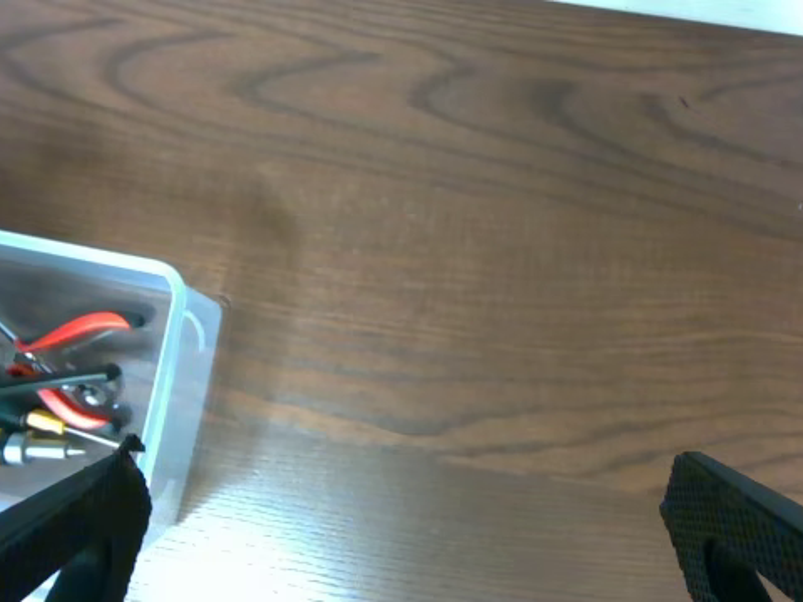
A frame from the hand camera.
[request] How far should the hand move laterally to line up with the container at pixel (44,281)? In inches, please.
[reply] 10.4 in left
[request] Going 9 in along the direction the fingers point: short of the container still?
[reply] yes
